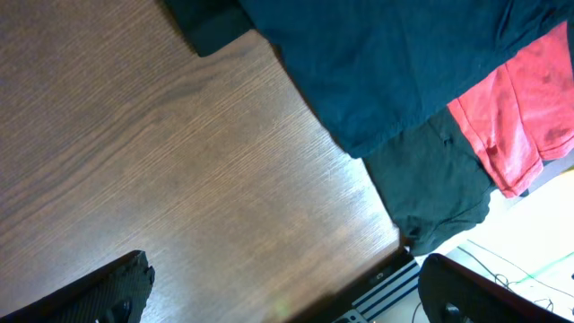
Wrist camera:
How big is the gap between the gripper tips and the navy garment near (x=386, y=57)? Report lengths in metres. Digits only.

0.227

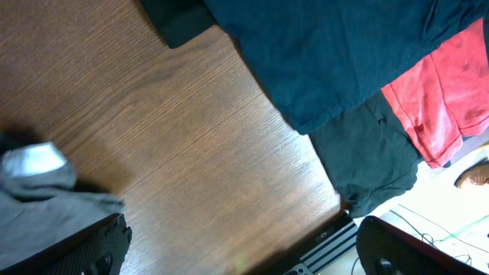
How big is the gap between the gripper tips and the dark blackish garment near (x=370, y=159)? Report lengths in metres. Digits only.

0.305

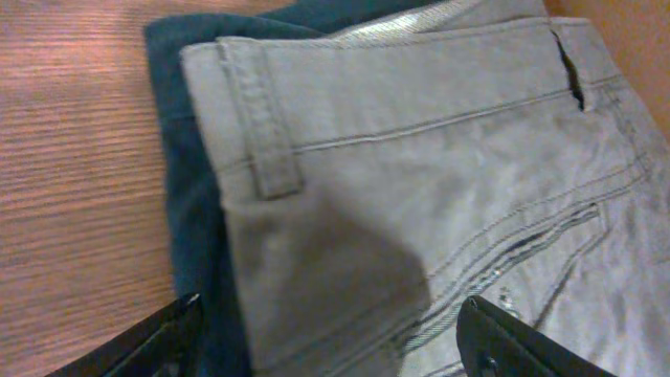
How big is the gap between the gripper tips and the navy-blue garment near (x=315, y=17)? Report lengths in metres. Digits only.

0.129

